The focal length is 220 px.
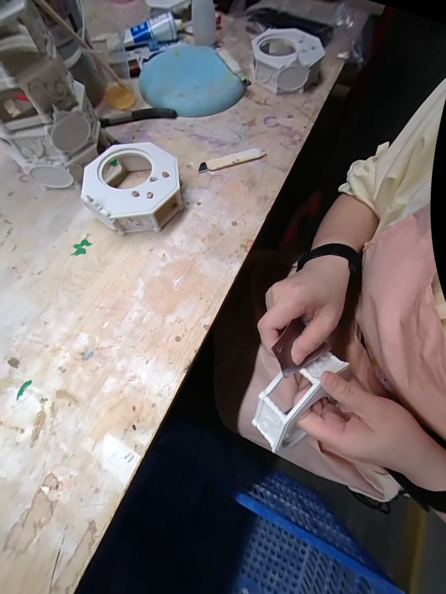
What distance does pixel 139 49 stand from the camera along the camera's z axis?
0.43 m

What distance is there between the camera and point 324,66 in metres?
0.41

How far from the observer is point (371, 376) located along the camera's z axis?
0.29 metres

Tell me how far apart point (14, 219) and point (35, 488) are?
1.011 feet

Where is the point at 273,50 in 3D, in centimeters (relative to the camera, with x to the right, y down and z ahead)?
(9.4, -45.9, 41.5)

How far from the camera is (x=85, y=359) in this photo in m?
0.23

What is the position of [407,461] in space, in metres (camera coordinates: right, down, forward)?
(0.150, 0.134, 0.181)

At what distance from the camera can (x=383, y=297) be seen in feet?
0.73

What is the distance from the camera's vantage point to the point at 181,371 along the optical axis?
22.7 centimetres

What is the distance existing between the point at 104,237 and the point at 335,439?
13.03 inches

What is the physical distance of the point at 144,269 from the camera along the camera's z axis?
26.8cm

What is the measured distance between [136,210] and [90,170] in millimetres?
88

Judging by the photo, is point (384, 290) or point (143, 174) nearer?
point (384, 290)

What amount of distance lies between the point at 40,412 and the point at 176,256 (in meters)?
0.21

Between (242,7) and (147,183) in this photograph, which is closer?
(147,183)

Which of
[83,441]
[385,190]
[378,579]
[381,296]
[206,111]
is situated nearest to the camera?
[83,441]

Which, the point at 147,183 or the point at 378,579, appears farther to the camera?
the point at 378,579

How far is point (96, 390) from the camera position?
220 mm

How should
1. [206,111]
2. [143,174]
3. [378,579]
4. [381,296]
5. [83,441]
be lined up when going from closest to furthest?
[83,441] → [381,296] → [143,174] → [206,111] → [378,579]

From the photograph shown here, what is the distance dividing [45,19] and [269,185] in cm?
35.1

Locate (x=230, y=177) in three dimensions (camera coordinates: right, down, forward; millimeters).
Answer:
(11, -173, 322)

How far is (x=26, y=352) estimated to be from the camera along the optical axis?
23.2 cm

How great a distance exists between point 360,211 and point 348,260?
3.94 inches
